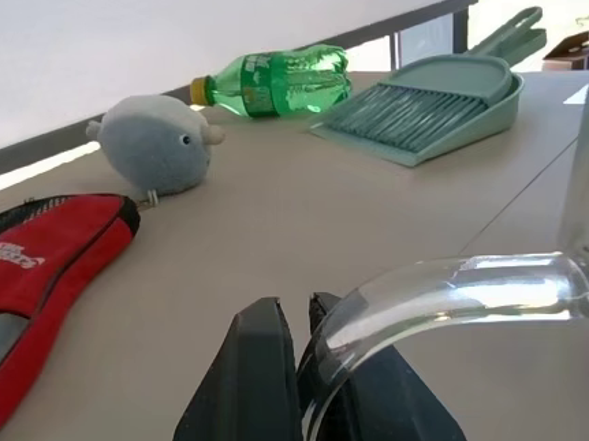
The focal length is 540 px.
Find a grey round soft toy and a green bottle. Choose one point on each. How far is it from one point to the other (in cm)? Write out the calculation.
Grey round soft toy: pixel (155, 141), depth ≈ 38.4 cm
Green bottle: pixel (280, 83), depth ≈ 53.0 cm
Gap in the image plane ≈ 13.6 cm
Depth gap = 53.0 - 38.4 = 14.6 cm
Distance = √(gap in the image plane² + depth gap²) = √(13.6² + 14.6²) = 20.0 cm
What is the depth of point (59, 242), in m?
0.313
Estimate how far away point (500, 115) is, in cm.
40.6
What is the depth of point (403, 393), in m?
0.067
